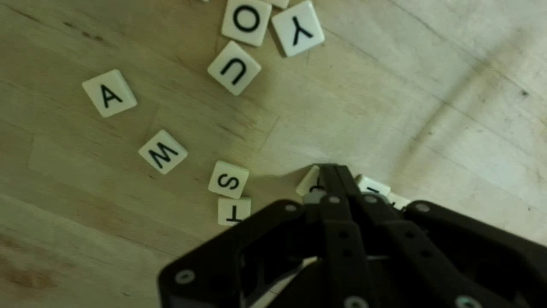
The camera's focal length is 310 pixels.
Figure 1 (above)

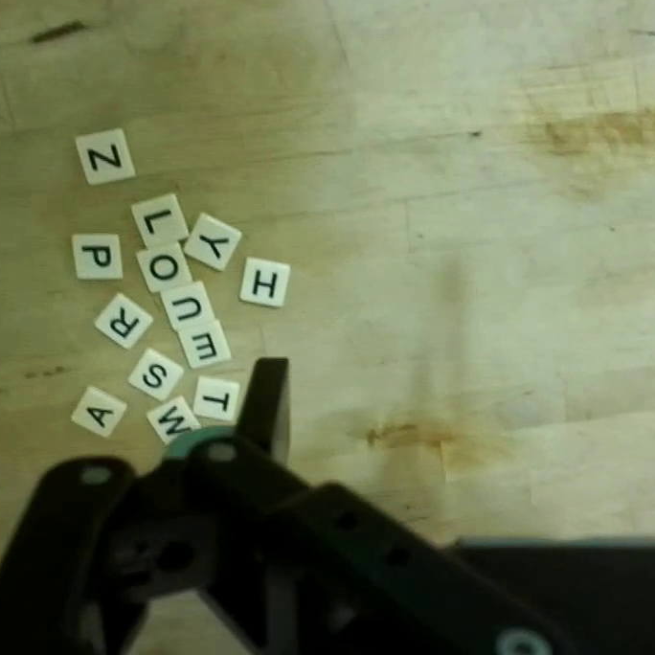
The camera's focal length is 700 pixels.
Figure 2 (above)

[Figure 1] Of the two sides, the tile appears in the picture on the left.
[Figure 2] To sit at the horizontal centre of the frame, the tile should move right.
